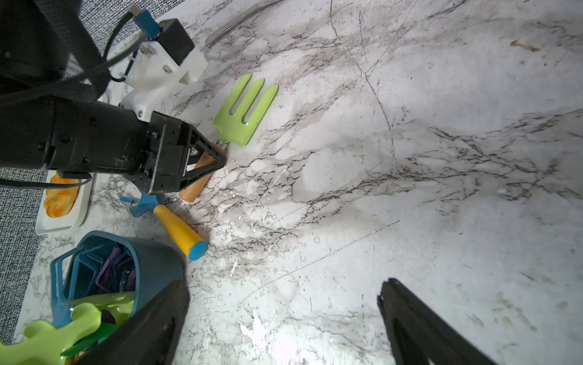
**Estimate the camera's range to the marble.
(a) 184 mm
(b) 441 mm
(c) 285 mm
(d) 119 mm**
a

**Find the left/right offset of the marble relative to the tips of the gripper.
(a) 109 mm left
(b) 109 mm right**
b

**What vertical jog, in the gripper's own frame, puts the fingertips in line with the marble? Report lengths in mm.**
10 mm up

